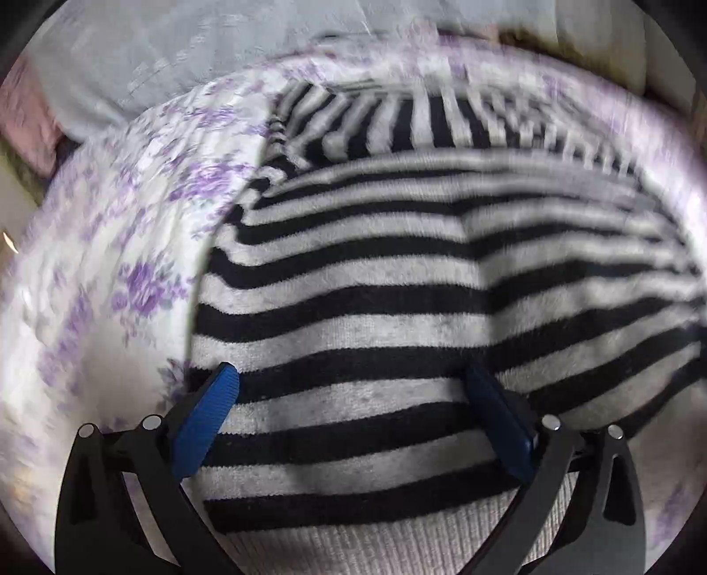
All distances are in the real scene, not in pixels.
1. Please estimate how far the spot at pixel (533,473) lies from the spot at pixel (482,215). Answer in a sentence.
A string stretched from the spot at pixel (533,473) to the spot at pixel (482,215) would measure 12.8 cm.
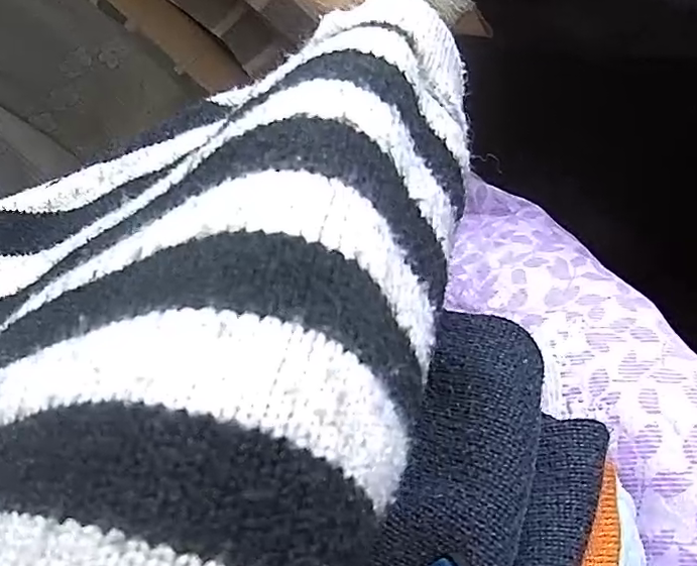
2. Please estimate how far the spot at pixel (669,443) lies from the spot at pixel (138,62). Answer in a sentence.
A string stretched from the spot at pixel (669,443) to the spot at pixel (138,62) would measure 75.6 cm.
